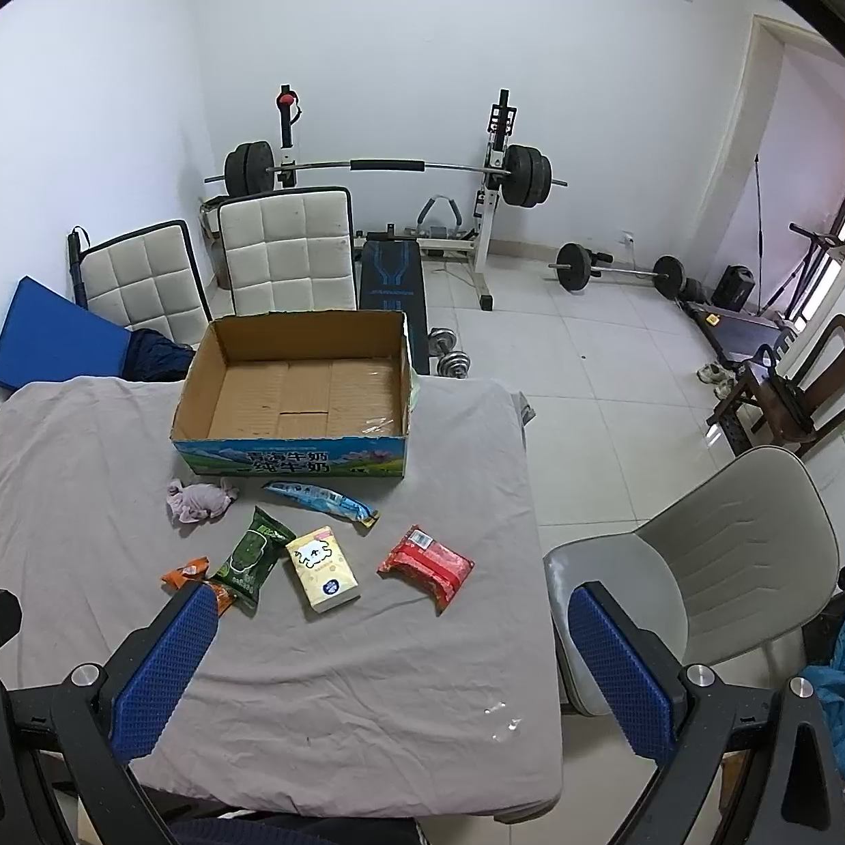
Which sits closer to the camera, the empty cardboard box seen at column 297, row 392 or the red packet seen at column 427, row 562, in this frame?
The red packet is closer.
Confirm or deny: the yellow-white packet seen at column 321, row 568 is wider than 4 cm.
yep
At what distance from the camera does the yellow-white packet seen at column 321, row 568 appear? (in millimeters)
About 494 mm.
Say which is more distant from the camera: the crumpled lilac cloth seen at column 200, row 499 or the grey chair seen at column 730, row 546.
It's the grey chair.
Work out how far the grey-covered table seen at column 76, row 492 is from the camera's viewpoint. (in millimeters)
It's 572 mm away.
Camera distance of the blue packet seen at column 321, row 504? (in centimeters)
Depth: 57.7 cm.
